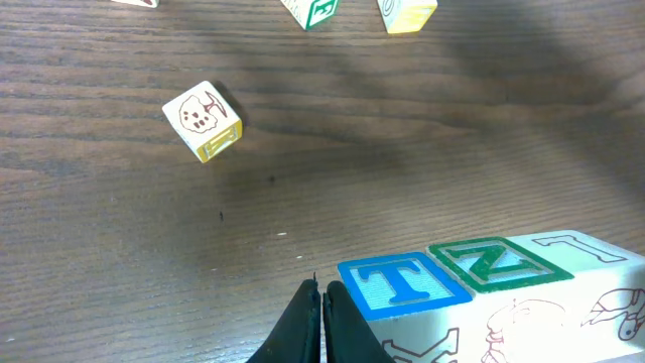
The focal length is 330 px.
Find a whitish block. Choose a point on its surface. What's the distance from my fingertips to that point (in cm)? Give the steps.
Where the fingertips would meet: pixel (321, 297), depth: about 9.5 cm
Whitish block: pixel (205, 120), depth: about 17.8 cm
Forward = object depth - fingertip depth = 17.8 - 9.5 = 8.3 cm
Right of the fingertips: about -6.5 cm
Down from the fingertips: about -6.7 cm
Straight-line distance = sqrt(forward^2 + right^2 + down^2) = sqrt(8.3^2 + (-6.5)^2 + (-6.7)^2) = 12.5 cm
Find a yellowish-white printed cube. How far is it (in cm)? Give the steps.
Pixel: (406, 20)
Edge pixels: (382, 16), (429, 16)
Span in pixels = 429 - 382 = 47 px
True span: about 3.5 cm
Distance = focal length * true span / span in pixels = 330 * 3.5 / 47 = 24.6 cm
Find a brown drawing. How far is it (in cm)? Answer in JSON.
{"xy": [621, 303], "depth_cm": 9.2}
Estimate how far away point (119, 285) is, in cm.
17.8
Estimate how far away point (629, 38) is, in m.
0.311
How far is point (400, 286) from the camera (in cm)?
8.8
